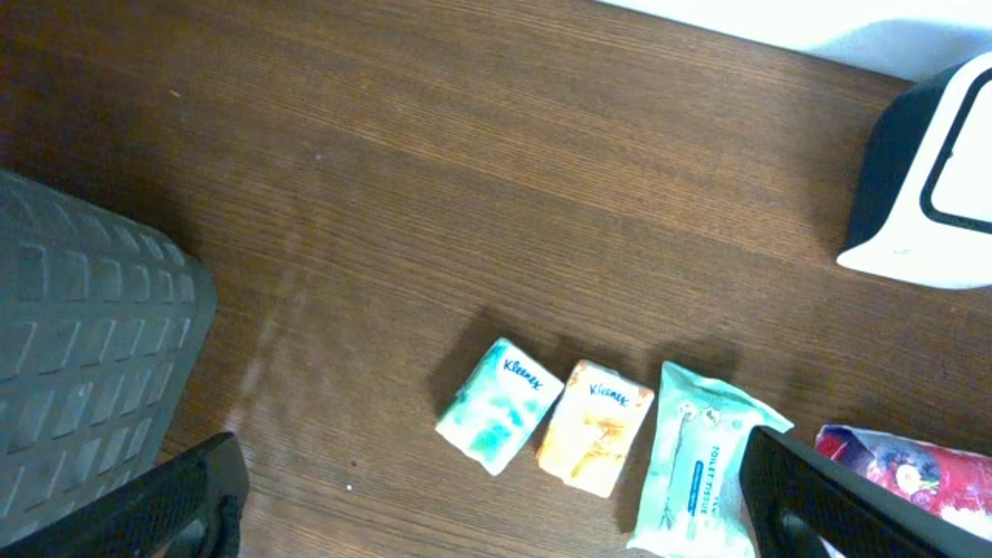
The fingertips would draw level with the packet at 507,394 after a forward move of 19 centimetres.
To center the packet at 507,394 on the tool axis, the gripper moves 1 centimetre to the right and 14 centimetres down.
